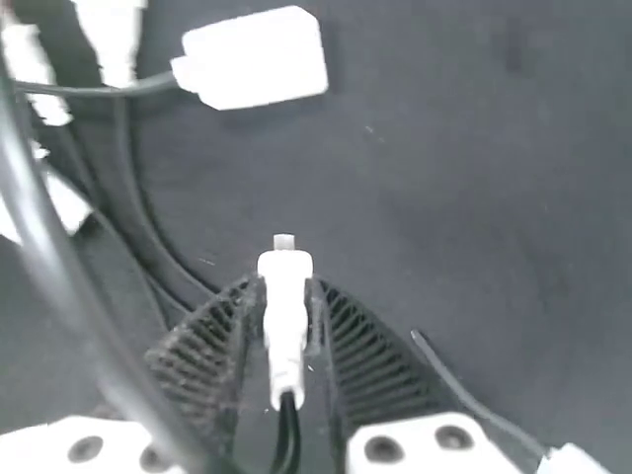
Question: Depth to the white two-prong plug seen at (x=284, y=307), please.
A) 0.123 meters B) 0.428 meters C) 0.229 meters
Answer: A) 0.123 meters

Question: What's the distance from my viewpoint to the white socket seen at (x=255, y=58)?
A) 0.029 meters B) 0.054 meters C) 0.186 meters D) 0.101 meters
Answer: C) 0.186 meters

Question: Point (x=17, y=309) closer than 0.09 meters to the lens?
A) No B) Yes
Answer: A) No

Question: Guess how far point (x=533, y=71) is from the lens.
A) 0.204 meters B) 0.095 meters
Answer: A) 0.204 meters

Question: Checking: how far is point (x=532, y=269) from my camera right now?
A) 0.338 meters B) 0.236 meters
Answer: B) 0.236 meters

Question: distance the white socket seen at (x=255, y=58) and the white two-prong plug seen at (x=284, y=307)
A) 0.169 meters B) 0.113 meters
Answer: B) 0.113 meters

